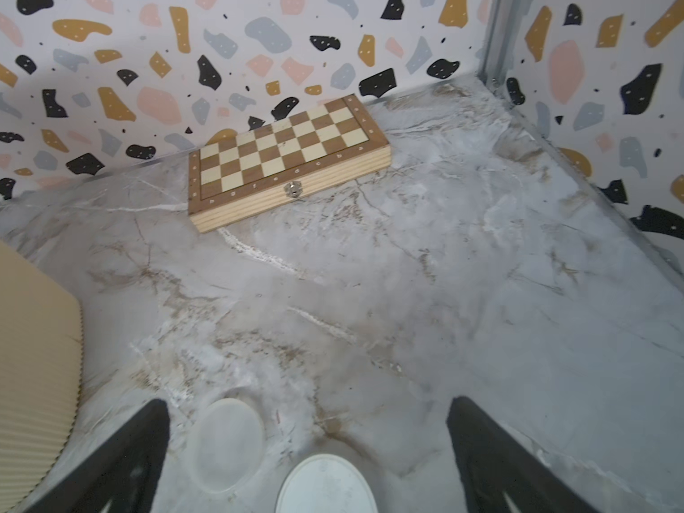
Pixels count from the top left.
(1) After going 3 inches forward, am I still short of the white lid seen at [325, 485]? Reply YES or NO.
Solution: NO
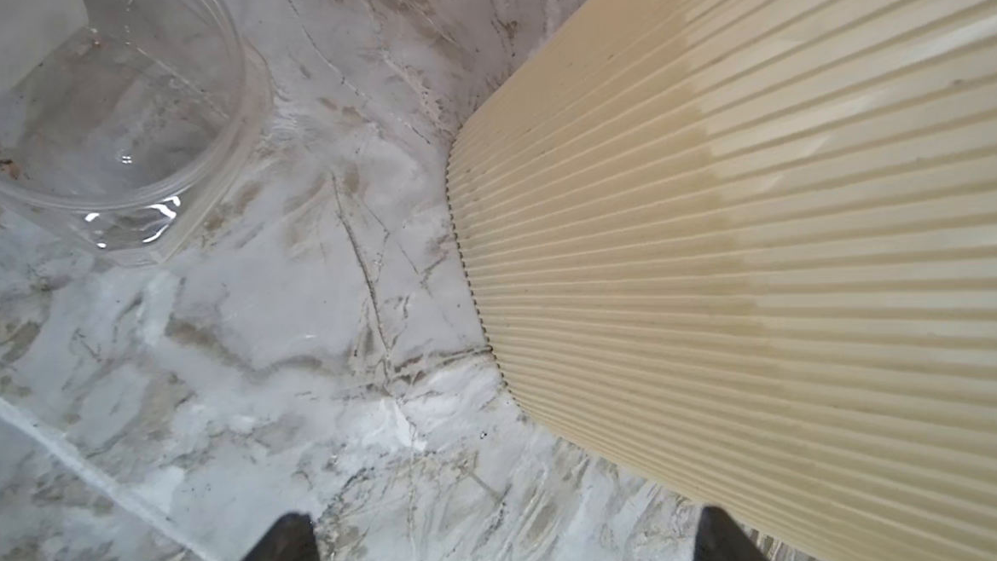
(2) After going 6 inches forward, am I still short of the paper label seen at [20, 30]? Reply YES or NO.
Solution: YES
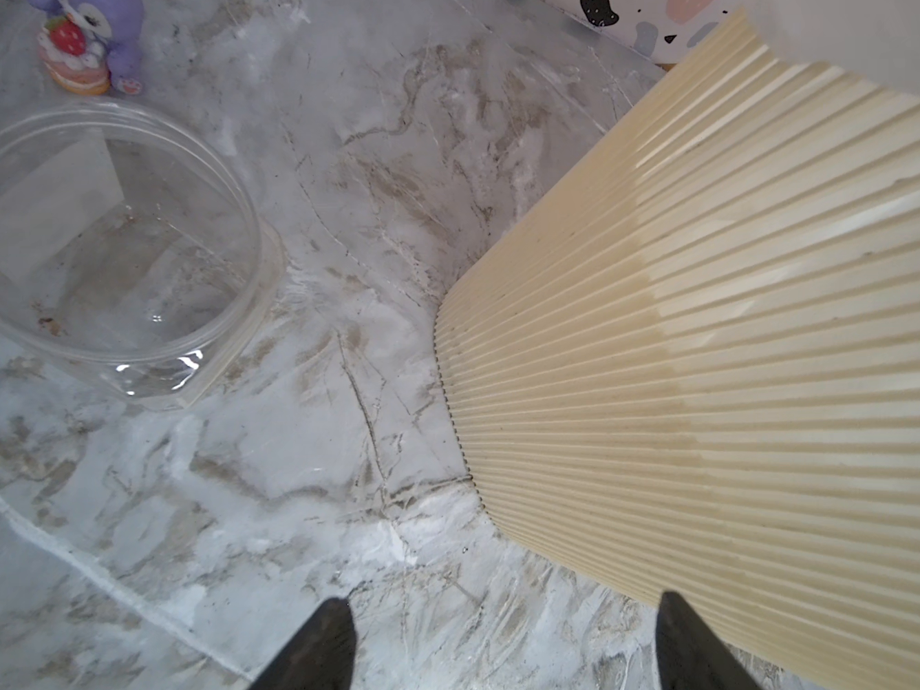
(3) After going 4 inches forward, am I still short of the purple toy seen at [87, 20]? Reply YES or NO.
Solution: YES
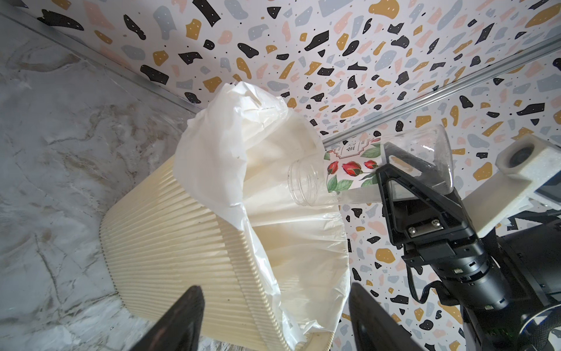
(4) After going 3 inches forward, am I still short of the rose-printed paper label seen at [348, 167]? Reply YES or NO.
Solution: YES
